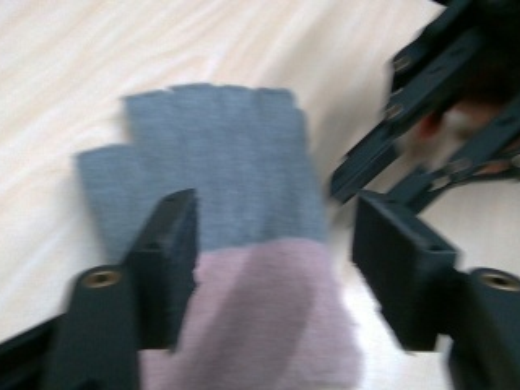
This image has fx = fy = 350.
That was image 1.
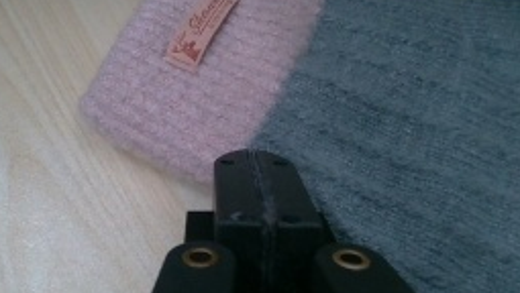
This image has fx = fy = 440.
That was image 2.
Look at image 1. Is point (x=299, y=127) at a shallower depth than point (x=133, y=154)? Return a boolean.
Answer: False
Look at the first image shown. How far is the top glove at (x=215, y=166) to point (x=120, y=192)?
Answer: 0.048 meters.
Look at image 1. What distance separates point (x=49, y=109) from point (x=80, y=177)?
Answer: 0.058 meters.
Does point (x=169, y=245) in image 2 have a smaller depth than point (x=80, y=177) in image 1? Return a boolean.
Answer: True
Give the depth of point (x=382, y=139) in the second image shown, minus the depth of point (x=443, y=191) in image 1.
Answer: -0.024 meters.
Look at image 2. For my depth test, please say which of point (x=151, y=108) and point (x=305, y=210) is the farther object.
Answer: Point (x=151, y=108).
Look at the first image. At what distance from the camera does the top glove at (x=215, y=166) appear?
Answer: 0.182 meters.
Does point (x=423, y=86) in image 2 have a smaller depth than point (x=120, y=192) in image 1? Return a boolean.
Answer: True
